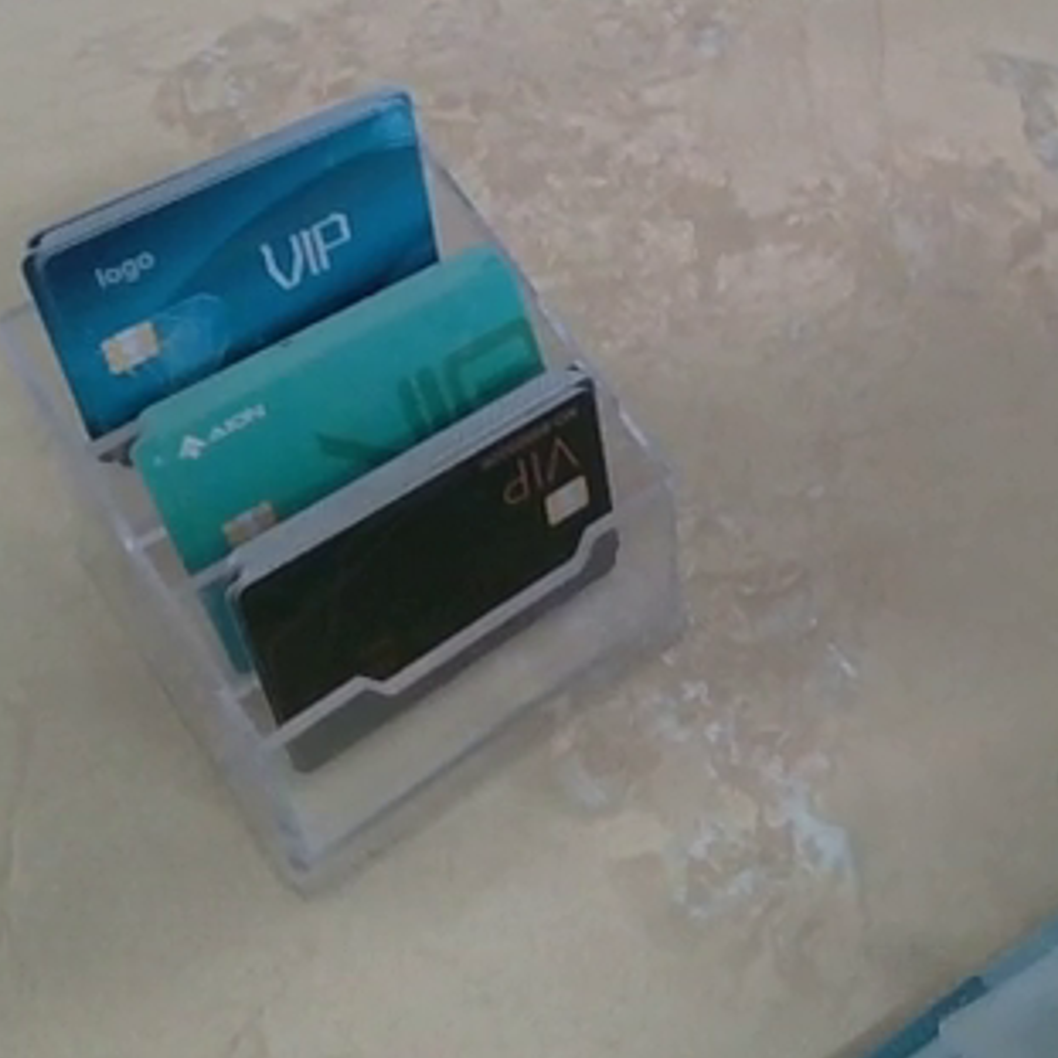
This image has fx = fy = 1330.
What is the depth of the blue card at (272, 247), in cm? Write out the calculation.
Physical size: about 8.7 cm
Opposite edges: (52, 340), (422, 184)
Size in pixels = sqrt((422 - 52)^2 + (340 - 184)^2) = 402 px
Distance from the camera = focal length * physical size / size in pixels = 1330 * 8.7 / 402 = 28.8 cm
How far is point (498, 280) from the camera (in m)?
0.294
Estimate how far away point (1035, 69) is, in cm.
46.2
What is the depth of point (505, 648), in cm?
30.2
